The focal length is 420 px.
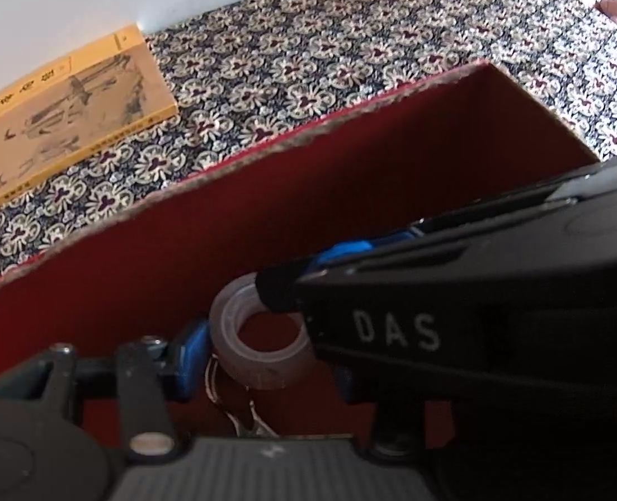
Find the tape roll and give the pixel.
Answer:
(263, 347)

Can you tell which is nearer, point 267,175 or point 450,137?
point 267,175

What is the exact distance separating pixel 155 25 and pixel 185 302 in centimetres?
37.6

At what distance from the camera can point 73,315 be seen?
0.488 feet

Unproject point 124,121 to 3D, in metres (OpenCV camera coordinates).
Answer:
(-0.154, -0.107, 0.313)

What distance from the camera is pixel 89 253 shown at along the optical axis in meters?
0.129

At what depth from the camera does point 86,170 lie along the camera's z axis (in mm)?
305

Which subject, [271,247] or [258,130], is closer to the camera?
[271,247]

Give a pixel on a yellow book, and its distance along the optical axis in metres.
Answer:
[61,129], 0.316 metres

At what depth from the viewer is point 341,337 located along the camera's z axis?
76 millimetres

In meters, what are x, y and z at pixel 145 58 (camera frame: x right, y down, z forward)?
(-0.157, -0.185, 0.352)

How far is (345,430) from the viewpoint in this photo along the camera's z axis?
20.1 centimetres

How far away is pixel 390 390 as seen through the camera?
0.082m

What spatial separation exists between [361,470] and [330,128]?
4.54 inches

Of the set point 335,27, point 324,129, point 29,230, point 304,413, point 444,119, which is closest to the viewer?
point 324,129

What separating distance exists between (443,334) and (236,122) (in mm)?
300

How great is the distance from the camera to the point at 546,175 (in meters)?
0.155

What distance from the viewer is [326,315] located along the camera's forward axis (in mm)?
78
